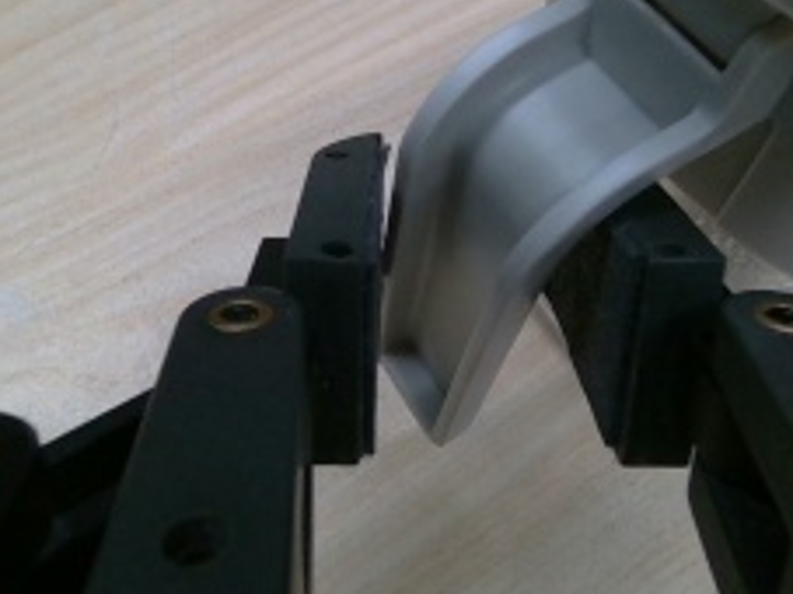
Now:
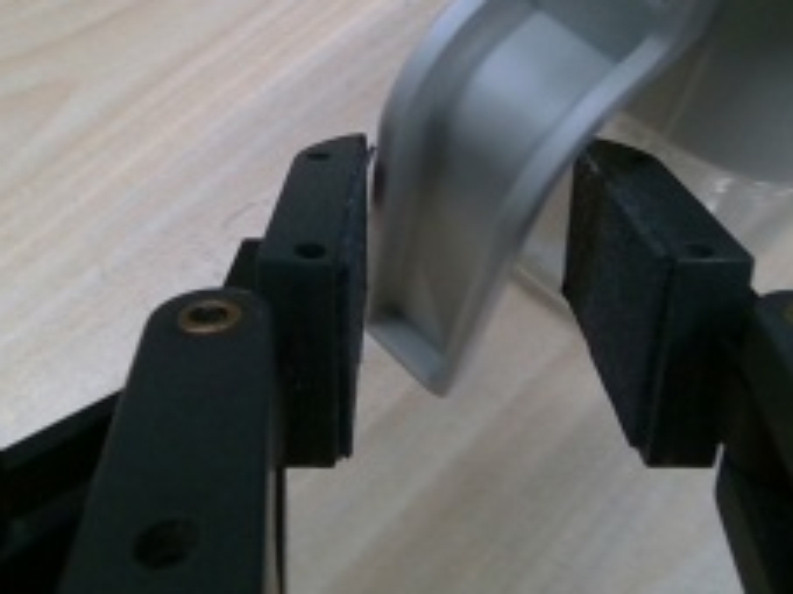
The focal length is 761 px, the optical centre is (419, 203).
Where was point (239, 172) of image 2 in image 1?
hidden
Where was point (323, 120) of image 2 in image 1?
hidden
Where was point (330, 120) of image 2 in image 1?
hidden
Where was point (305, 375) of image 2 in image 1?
on the gripper
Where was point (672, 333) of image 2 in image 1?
on the gripper
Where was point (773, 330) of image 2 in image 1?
on the gripper
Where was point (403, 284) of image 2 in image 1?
on the gripper
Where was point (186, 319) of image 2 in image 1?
on the gripper
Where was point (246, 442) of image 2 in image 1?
on the gripper
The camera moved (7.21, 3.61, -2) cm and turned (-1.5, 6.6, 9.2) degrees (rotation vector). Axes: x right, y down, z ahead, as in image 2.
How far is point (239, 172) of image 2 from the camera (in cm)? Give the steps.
In image 1: hidden, so can't triangulate
Depth ≈ 18.1 cm
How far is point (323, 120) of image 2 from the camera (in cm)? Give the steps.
In image 1: hidden, so can't triangulate
Depth ≈ 19.1 cm
